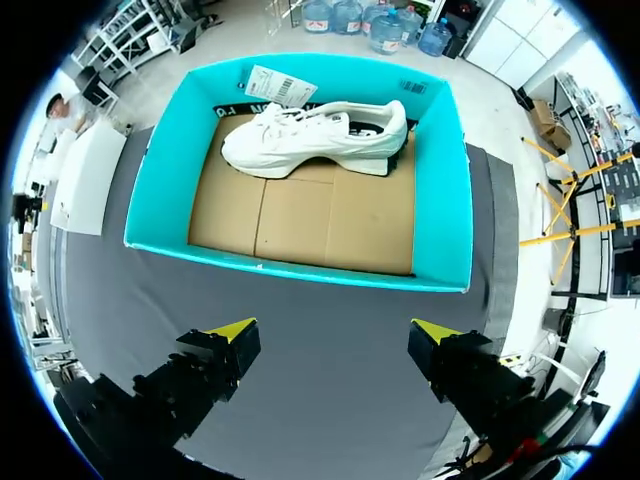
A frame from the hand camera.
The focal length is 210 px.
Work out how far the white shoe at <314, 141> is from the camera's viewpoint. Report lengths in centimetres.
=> 24.8
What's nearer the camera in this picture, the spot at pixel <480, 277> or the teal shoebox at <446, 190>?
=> teal shoebox at <446, 190>
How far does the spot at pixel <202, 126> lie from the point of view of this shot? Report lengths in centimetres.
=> 28.2
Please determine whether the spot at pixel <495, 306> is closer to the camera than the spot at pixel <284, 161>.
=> No
